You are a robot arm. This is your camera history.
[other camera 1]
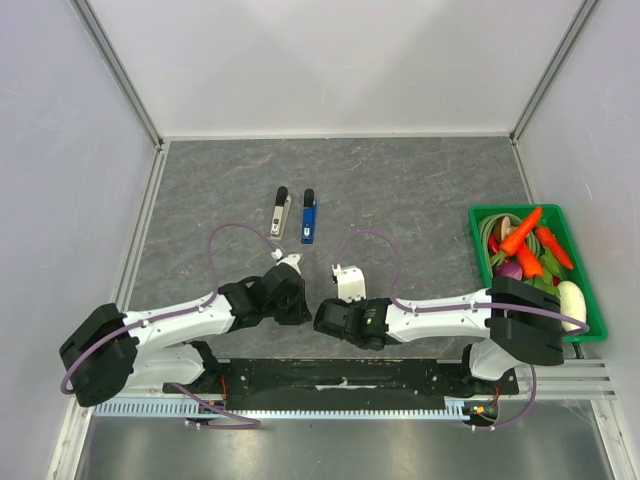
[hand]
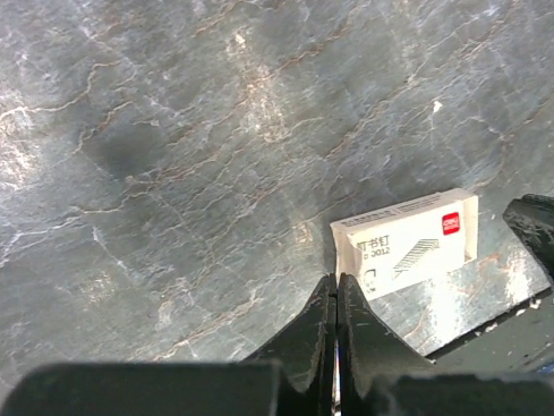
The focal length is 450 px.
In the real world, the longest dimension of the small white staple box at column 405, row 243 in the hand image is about 61mm.
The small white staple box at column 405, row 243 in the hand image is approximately 32mm in width.
